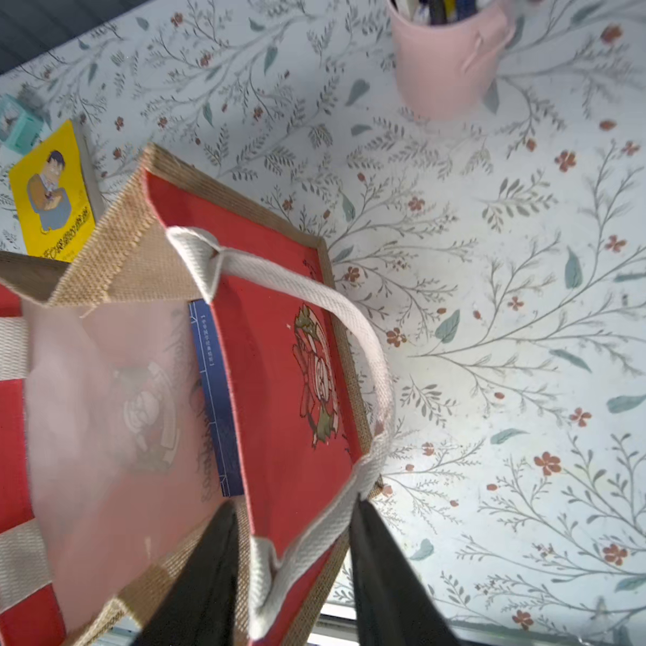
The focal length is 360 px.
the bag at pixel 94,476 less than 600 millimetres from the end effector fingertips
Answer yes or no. Yes
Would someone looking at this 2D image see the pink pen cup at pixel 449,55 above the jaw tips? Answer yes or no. Yes.
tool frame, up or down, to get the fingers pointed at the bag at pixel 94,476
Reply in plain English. To aim directly at the bag at pixel 94,476, the end effector must shift, in its own frame, down.
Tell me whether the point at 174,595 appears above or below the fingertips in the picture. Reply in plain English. In the picture, the point at 174,595 is below the fingertips.
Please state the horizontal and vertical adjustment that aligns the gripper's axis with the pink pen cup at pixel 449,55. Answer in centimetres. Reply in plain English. The sideways and vertical offset from the gripper's axis to the pink pen cup at pixel 449,55 is 11.0 centimetres to the right and 13.1 centimetres up.
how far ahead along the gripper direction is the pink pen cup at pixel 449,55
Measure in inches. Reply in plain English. The axial distance from the jaws to the pink pen cup at pixel 449,55 is 10.5 inches.
